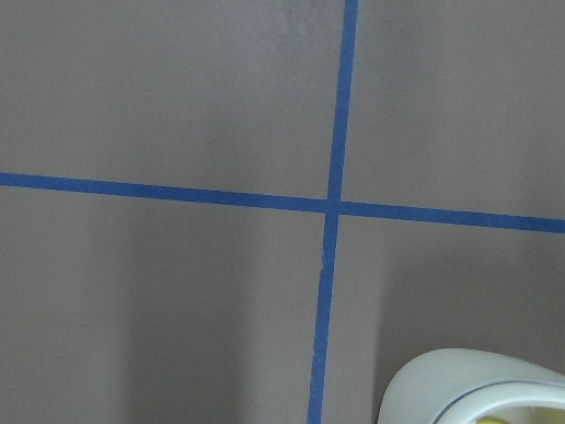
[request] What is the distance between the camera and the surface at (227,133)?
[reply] 38.6 cm
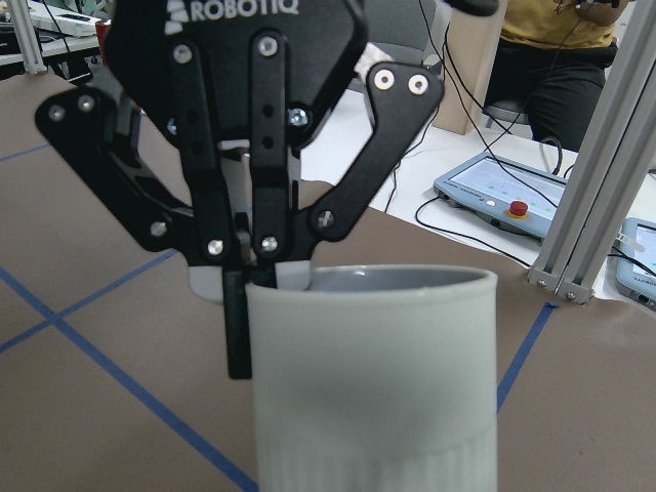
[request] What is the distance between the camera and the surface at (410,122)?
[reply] 14.6 cm
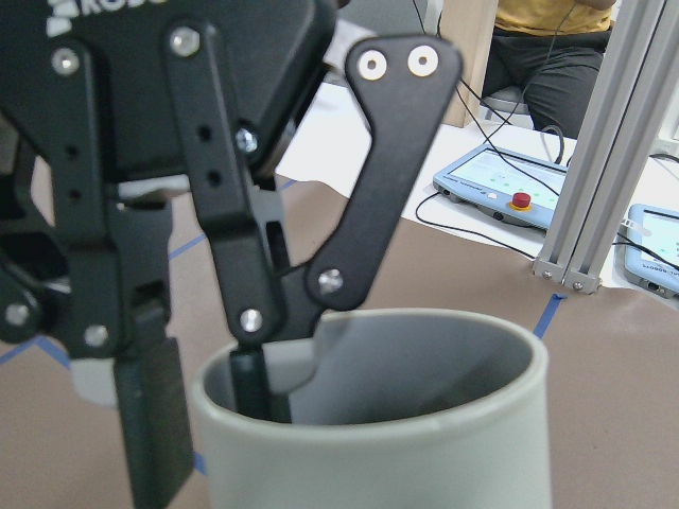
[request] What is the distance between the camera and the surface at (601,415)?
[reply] 41.1 cm
